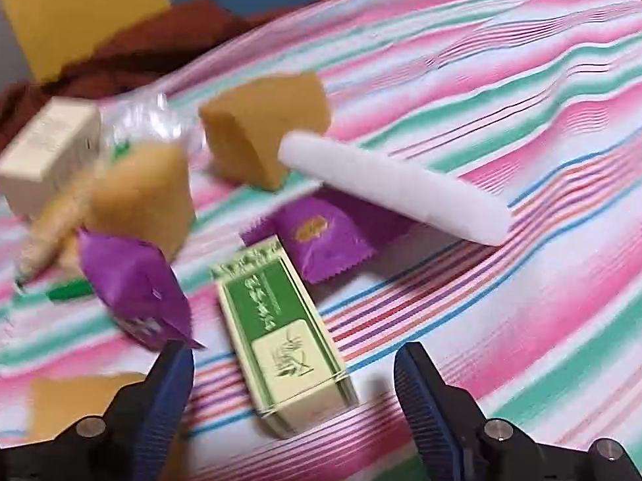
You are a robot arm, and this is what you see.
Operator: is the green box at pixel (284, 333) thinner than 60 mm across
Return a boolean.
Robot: true
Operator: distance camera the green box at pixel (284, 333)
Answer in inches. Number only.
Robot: 5.3
